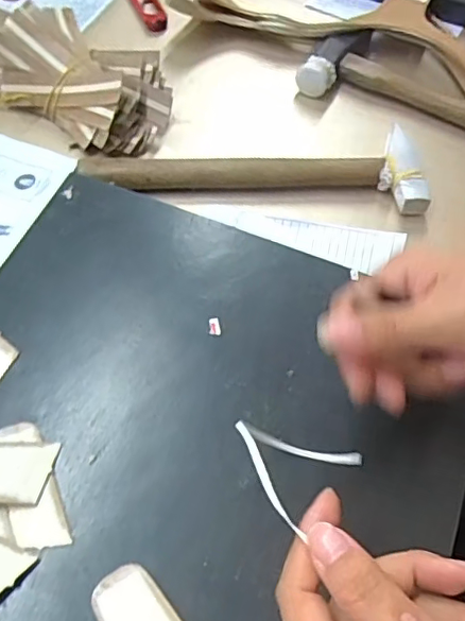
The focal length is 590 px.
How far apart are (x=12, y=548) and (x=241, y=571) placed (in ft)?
0.368

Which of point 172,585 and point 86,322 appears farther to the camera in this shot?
point 86,322

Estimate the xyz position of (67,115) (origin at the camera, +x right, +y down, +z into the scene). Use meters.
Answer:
(-0.128, -0.151, 0.464)

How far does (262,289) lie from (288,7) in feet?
1.160

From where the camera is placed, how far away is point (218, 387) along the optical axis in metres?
0.339

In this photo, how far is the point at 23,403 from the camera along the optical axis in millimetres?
328

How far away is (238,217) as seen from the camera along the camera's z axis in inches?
17.12

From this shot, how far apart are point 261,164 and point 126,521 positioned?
0.271 meters

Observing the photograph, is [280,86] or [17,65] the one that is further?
[280,86]

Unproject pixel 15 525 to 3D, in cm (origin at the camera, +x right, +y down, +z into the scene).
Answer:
(-10.8, 10.7, 29.1)

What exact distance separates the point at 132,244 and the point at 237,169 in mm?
107

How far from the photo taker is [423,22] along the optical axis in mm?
520

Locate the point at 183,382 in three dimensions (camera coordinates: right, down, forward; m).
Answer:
(-0.028, 0.042, 0.339)

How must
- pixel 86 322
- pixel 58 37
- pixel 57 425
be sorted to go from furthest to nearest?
pixel 58 37, pixel 86 322, pixel 57 425

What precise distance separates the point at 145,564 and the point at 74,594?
36 millimetres

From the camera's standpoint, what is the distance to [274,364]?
0.350m

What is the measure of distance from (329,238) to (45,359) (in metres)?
0.209

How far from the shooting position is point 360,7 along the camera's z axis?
0.577 m

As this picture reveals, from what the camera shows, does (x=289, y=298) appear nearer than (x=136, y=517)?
No

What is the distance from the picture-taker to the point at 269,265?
383 millimetres

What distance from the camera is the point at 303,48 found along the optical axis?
53.8cm

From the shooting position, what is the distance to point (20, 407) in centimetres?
32.7

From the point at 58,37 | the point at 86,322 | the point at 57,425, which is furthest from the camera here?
the point at 58,37
